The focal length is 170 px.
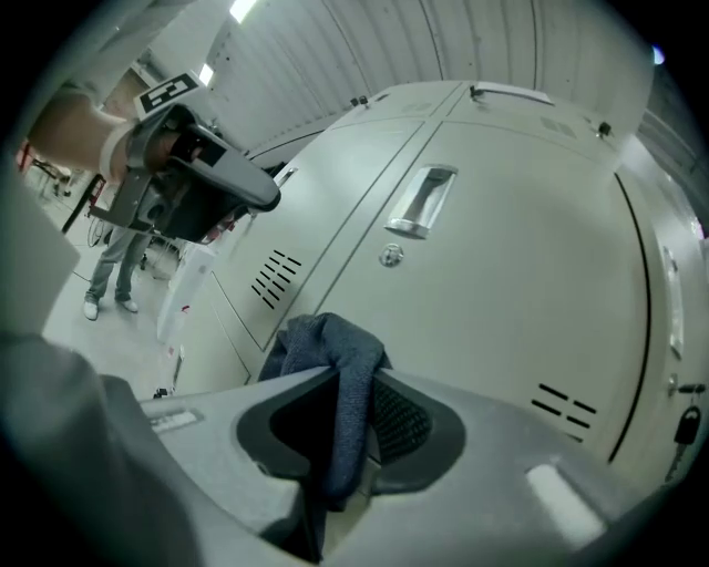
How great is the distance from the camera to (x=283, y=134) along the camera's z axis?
2258 mm

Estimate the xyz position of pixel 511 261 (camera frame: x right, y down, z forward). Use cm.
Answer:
(11.7, -1.6, 9.9)

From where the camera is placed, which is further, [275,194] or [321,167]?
[321,167]

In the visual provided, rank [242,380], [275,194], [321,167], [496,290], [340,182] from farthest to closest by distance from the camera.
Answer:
[321,167], [340,182], [242,380], [275,194], [496,290]

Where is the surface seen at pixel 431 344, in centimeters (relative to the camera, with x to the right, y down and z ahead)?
(5.1, 4.2, 10.4)

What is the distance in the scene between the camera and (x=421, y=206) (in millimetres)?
148

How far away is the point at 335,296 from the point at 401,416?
10.5 centimetres

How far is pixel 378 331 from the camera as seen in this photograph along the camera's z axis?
121 mm

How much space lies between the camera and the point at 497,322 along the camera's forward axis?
0.298 feet

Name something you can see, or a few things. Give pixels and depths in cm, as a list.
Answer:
- cloth (353, 382): 9.4 cm
- door (499, 299): 9.5 cm

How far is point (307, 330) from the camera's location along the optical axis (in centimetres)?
11.9

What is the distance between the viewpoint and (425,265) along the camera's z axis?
0.413 feet

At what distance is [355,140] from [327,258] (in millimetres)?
271

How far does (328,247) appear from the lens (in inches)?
6.83

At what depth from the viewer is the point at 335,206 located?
197 millimetres

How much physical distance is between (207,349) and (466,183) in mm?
409

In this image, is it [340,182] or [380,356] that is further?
[340,182]

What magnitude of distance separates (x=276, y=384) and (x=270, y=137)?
3987 mm
